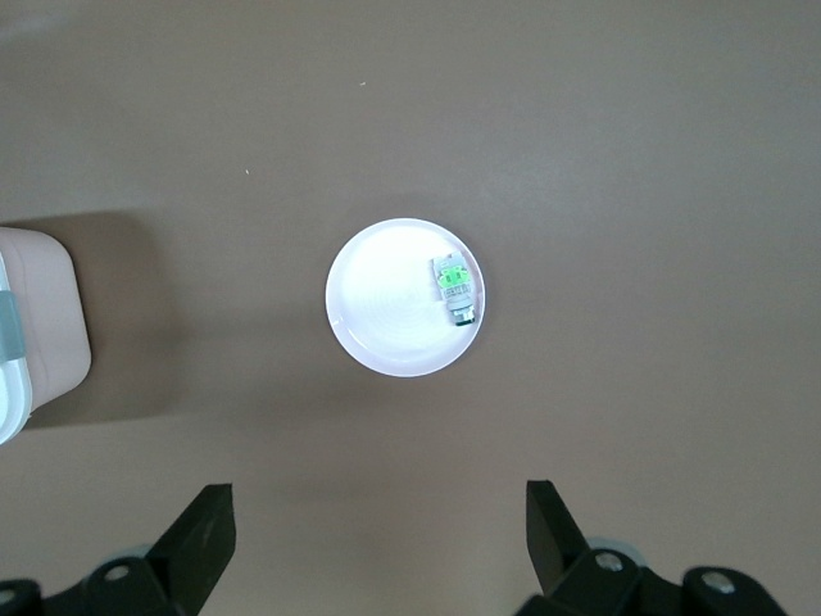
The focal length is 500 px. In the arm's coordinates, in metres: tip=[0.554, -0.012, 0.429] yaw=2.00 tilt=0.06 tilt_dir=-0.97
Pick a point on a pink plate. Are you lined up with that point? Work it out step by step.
Pink plate: at (385, 308)
Where the gripper would land: (421, 315)
Error right in the picture ≈ -0.042 m
Error up in the picture ≈ 0.008 m
Picture right, in the arm's axes = (cos(yaw), sin(yaw)) = (cos(2.00), sin(2.00)) = (-0.416, 0.909)
Picture up, in the arm's axes = (-sin(yaw), cos(yaw)) = (-0.909, -0.416)
Move = error right × picture right + error up × picture up = -0.042 × (-0.416, 0.909) + 0.008 × (-0.909, -0.416) = (0.010, -0.042) m
New position = tip + move = (0.554, -0.012) + (0.010, -0.042) = (0.564, -0.054) m
Distance to move = √(0.010² + (-0.042)²) = 0.043 m
Lined up (within 0.02 m)? 0.043 ≥ 0.02, so no
